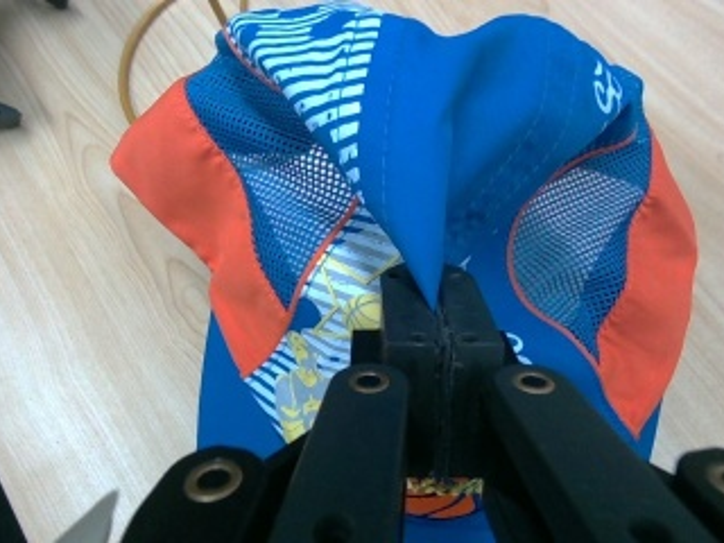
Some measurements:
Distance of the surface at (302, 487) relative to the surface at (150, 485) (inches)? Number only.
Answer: 9.2
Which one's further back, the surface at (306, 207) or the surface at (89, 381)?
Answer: surface at (89, 381)
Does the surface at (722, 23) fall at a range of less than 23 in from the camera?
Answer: Yep.
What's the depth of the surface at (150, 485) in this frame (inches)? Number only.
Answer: 9.7
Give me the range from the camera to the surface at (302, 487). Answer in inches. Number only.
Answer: 2.1
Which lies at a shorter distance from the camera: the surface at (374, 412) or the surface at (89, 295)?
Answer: surface at (374, 412)
